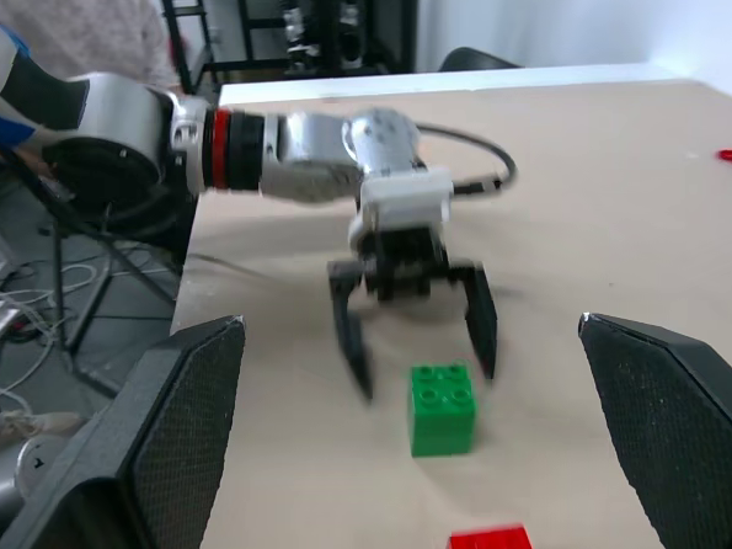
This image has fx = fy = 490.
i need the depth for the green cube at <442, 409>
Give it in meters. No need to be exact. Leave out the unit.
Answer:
0.23
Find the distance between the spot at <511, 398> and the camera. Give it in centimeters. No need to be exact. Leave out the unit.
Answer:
27
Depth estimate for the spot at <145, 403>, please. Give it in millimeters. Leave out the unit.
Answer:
64
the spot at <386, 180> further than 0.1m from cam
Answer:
yes
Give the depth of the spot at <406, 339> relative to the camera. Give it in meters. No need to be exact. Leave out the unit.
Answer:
0.31
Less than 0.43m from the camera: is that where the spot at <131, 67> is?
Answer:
no
